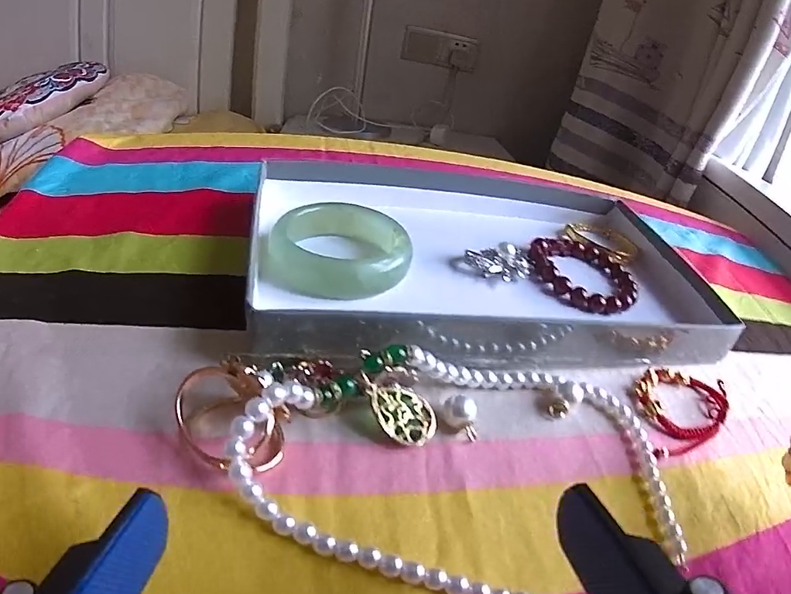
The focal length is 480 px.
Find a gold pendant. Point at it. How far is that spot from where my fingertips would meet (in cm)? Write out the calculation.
Where the fingertips would meet: at (363, 484), depth ≈ 13.1 cm
Gold pendant: at (405, 417), depth ≈ 17.8 cm
Forward = object depth - fingertip depth = 17.8 - 13.1 = 4.7 cm
Right of the fingertips ≈ 1.6 cm
Down from the fingertips ≈ -1.3 cm
Straight-line distance = √(forward² + right² + down²) = √(4.7² + 1.6² + (-1.3)²) = 5.1 cm
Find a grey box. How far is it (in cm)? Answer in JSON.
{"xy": [672, 333], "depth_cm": 21.7}
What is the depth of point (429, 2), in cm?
84.5
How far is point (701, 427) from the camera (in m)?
0.196
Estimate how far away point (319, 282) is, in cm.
23.0
